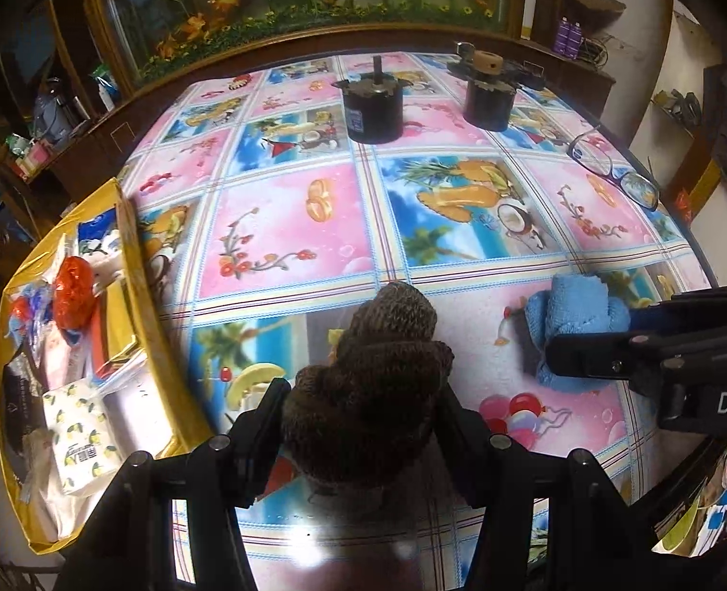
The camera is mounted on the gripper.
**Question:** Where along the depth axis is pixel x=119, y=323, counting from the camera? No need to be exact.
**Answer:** about 15 centimeters

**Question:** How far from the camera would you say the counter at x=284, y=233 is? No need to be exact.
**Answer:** about 21 centimeters

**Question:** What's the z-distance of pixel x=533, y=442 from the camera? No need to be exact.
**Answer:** about 13 centimeters

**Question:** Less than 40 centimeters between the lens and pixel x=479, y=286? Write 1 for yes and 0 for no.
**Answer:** 1

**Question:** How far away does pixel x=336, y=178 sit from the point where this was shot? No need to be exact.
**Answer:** about 24 centimeters

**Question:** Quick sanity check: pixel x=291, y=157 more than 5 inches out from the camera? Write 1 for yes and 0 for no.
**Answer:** 1

